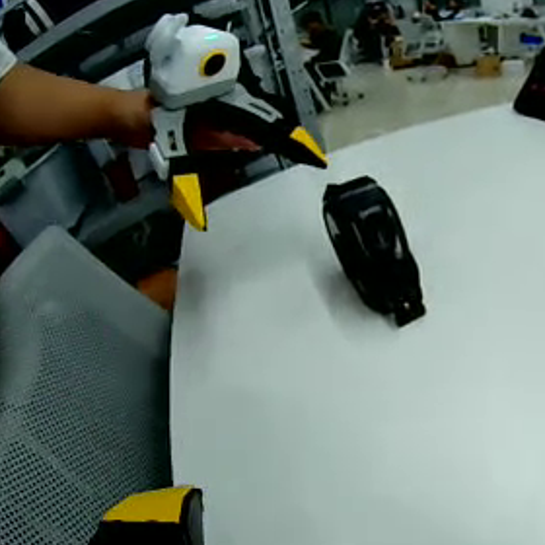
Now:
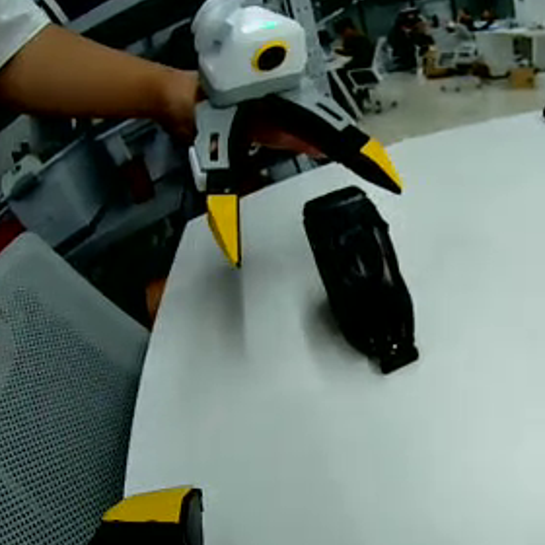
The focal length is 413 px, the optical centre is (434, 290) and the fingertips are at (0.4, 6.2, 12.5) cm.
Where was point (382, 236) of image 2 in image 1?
[394, 216]
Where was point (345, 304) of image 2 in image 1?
[364, 272]
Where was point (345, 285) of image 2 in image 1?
[365, 256]
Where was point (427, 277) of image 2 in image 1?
[423, 252]
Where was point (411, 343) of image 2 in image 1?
[419, 302]
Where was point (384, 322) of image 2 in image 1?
[396, 286]
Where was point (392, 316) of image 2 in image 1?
[403, 281]
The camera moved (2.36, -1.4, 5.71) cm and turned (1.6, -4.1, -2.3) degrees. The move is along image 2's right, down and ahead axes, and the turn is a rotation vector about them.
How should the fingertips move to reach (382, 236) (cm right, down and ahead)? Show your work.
In image 1: (394, 216)
Lens distortion: small
With the camera's turn undone = (394, 216) rotated by (-1.6, 4.1, 2.3) degrees = (427, 227)
Shift in x = 427 - 382 = 45 px
Pixels from centre = 427 - 434 = -7 px
Depth = (focal length · move right - pixels from centre · move ahead) / shift = (413 · 2.36 - (-7) · 5.71) / 45 = (974.68 - (-39.97)) / 45 = 1014.65 / 45 = 22.5 cm
Right of the camera = (x - centre x) · depth / focal length = (382 - 434) · 22.5 / 413 = -2.8 cm
Down from the camera = (y - centre y) · depth / focal length = (236 - 290) · 22.5 / 413 = -2.9 cm
Offset = (right, down, depth) - fingertips = (-2.8, -2.9, 22.5) - (0.4, 6.2, 12.5) = (-3.2, -9.1, 10.0) cm
Would closing now pinch that exact spot? no
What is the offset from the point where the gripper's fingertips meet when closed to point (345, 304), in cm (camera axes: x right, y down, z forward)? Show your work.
In image 1: (364, 272)
Lens distortion: small
With the camera's turn undone = (364, 272) rotated by (-1.6, 4.1, 2.3) degrees = (395, 281)
Shift in x = 395 - 345 = 50 px
Pixels from centre = 395 - 434 = -39 px
Depth = (focal length · move right - pixels from centre · move ahead) / shift = (413 · 2.36 - (-39) · 5.71) / 50 = (974.68 - (-222.69)) / 50 = 1197.37 / 50 = 23.9 cm
Right of the camera = (x - centre x) · depth / focal length = (345 - 434) · 23.9 / 413 = -5.2 cm
Down from the camera = (y - centre y) · depth / focal length = (304 - 290) · 23.9 / 413 = 0.8 cm
Offset = (right, down, depth) - fingertips = (-5.2, 0.8, 23.9) - (0.4, 6.2, 12.5) = (-5.6, -5.4, 11.4) cm
Would closing now pinch that exact spot? no
